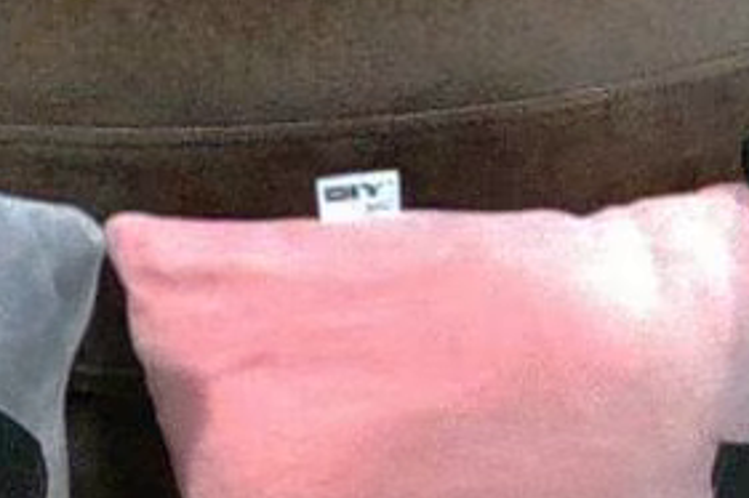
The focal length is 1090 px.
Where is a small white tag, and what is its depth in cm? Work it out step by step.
Pixel: (358, 195)
Edge pixels: (319, 200), (401, 191)
Size in the image = √((401 - 319)² + (200 - 191)²) = 82 px
Physical size ≈ 2.9 cm
Depth = focal length · physical size / size in the image = 1090 · 2.9 / 82 = 38.5 cm
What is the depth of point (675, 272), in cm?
35.1
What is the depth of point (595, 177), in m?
0.403
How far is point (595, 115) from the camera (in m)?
0.378
